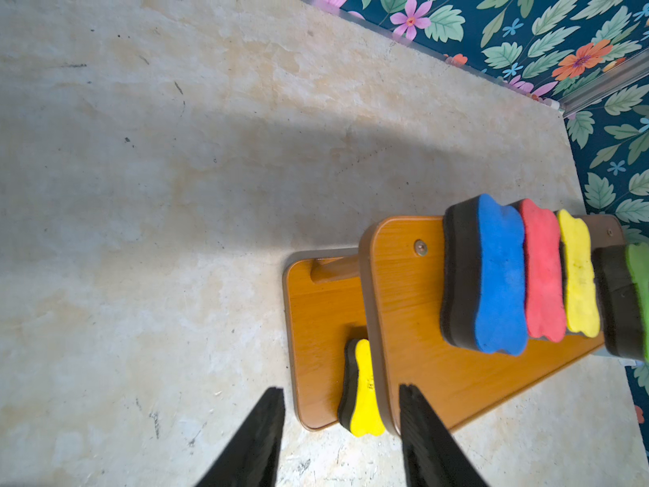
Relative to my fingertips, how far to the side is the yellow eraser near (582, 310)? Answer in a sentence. Centering the tool tip on the yellow eraser near (582, 310) calls for a sideways translation of 140 mm right.
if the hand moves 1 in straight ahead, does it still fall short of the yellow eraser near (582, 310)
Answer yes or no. yes
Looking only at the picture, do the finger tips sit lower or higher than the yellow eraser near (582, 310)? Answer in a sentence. In the picture, the finger tips appear lower than the yellow eraser near (582, 310).
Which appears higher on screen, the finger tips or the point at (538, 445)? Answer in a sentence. In the shot, the finger tips appear higher than the point at (538, 445).
